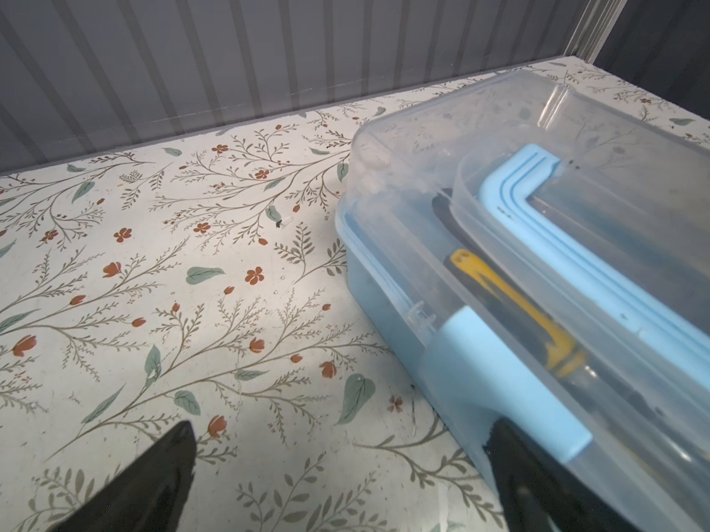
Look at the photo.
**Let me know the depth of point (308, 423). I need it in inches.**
7.4 in

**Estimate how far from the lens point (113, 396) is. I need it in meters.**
0.194 m

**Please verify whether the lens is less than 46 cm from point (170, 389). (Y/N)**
Y

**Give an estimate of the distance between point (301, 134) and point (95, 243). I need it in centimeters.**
24.9 cm

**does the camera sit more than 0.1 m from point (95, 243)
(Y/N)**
Y

